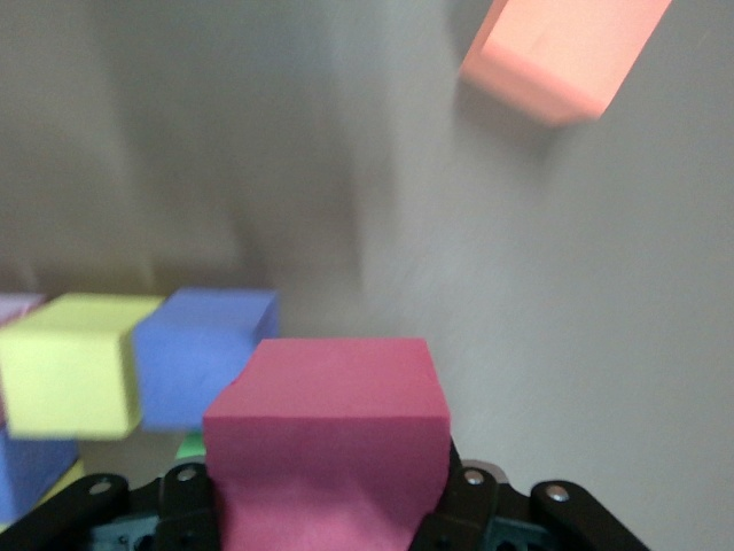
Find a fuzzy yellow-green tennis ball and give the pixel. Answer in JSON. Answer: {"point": null}
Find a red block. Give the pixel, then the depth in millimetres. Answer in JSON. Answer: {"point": [328, 441], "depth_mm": 107}
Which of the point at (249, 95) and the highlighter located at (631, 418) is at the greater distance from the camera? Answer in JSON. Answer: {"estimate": null}
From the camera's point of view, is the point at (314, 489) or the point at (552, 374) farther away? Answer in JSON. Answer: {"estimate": "point at (552, 374)"}
